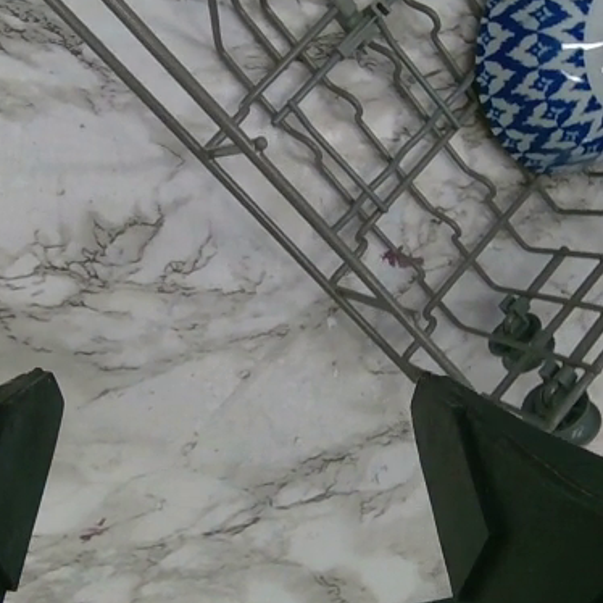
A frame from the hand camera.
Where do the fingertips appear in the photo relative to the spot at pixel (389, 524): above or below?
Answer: above
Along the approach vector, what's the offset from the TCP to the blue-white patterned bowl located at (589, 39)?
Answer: 19.0 centimeters
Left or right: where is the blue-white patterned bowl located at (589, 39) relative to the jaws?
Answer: right
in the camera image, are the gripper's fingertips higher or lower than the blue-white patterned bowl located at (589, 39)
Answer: lower
